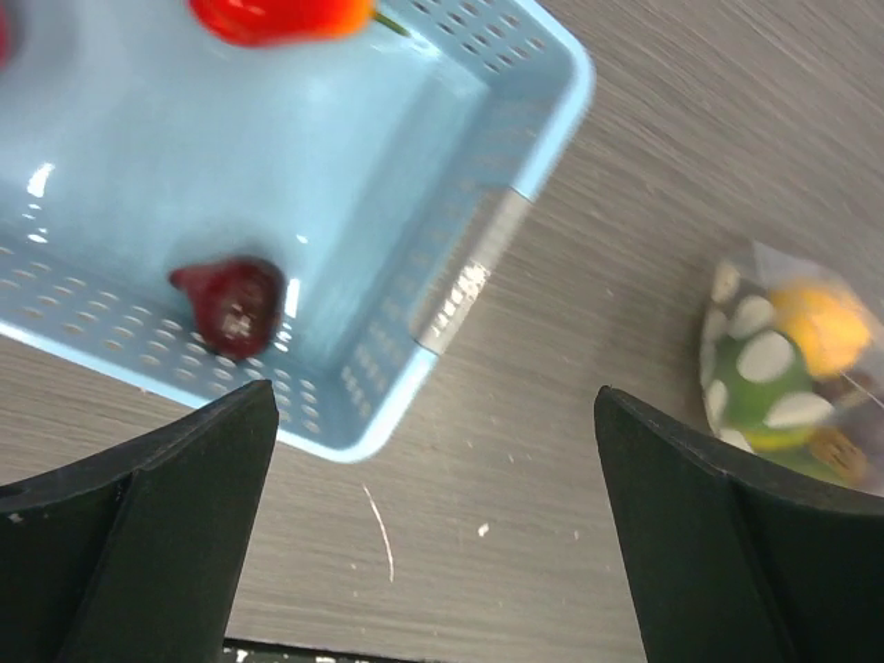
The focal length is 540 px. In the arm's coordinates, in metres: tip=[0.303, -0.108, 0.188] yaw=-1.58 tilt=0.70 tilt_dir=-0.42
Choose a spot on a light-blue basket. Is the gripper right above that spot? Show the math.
Light-blue basket: pixel (379, 162)
Going straight down, the gripper lands at: (340, 292)
Error right in the picture ≈ 0.022 m
Error up in the picture ≈ 0.071 m
Picture right, in the arm's axes = (cos(yaw), sin(yaw)) = (cos(-1.58), sin(-1.58)) = (-0.009, -1.000)
Picture up, in the arm's axes = (-sin(yaw), cos(yaw)) = (1.000, -0.009)
Move = error right × picture right + error up × picture up = 0.022 × (-0.009, -1.000) + 0.071 × (1.000, -0.009) = (0.071, -0.023) m
New position = tip + move = (0.303, -0.108) + (0.071, -0.023) = (0.374, -0.131) m
Length of the move = √(0.071² + (-0.023)²) = 0.075 m
Lined up (within 0.02 m)? 0.075 ≥ 0.02, so no
